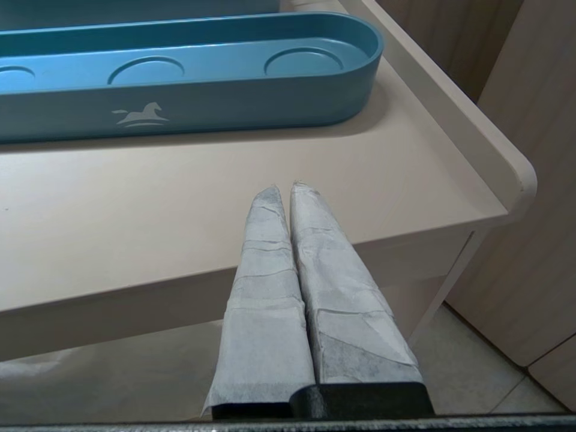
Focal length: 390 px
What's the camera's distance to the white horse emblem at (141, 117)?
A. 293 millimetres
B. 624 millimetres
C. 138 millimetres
A. 293 millimetres
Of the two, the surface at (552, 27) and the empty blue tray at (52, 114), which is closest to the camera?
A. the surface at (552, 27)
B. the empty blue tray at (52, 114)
B. the empty blue tray at (52, 114)
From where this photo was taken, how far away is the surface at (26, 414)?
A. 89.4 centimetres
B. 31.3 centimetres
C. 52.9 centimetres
C. 52.9 centimetres
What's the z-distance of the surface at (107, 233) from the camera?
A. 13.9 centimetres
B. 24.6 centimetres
B. 24.6 centimetres
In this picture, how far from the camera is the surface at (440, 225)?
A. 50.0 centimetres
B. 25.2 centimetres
B. 25.2 centimetres
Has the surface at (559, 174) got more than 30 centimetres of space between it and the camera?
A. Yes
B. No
A. Yes
